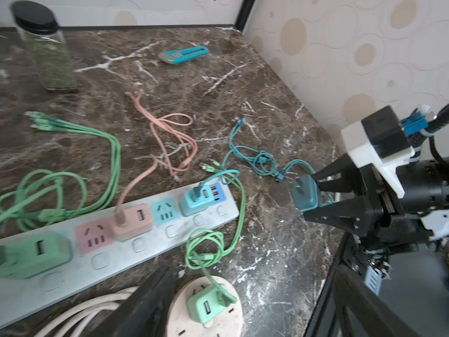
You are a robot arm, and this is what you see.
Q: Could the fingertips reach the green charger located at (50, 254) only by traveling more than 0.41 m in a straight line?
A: no
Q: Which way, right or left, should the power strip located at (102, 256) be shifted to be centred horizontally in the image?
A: right
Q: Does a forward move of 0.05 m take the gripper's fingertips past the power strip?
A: no
